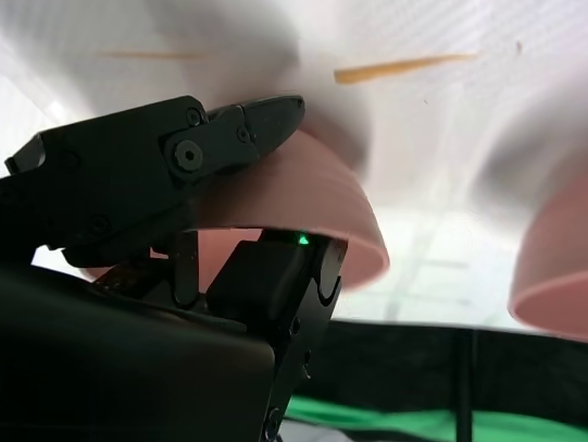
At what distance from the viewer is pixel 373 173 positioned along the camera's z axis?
0.207 meters

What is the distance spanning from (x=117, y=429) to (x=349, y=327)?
2.309ft

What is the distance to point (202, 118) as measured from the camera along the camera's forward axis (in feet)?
0.321

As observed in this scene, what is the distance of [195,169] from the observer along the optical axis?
9.5cm

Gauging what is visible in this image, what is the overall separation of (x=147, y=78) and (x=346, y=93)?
3.02 inches

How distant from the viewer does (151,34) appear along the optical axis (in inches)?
5.72

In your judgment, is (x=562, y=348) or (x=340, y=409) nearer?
(x=562, y=348)

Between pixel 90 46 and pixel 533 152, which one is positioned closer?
pixel 90 46

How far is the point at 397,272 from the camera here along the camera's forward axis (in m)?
0.332

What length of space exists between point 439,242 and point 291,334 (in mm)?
188

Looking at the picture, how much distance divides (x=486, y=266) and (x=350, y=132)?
17.1 centimetres

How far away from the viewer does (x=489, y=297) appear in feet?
1.170

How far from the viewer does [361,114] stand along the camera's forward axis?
170 millimetres

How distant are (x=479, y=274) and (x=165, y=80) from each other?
253mm

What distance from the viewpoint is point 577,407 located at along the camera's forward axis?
60.3 cm

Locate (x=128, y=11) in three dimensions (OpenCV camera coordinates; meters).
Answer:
(-0.053, -0.067, 0.137)

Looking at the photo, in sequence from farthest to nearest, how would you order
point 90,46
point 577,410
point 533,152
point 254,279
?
1. point 577,410
2. point 533,152
3. point 90,46
4. point 254,279

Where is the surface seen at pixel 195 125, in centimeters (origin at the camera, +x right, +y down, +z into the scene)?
(-2.2, -2.1, 9.6)

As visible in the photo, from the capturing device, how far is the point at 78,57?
0.159 metres

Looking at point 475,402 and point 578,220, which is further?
point 475,402

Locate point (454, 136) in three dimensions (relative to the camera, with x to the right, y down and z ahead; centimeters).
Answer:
(6.5, -3.4, 17.5)

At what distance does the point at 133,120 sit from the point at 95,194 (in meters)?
0.016

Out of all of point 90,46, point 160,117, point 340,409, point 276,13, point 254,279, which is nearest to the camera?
point 160,117
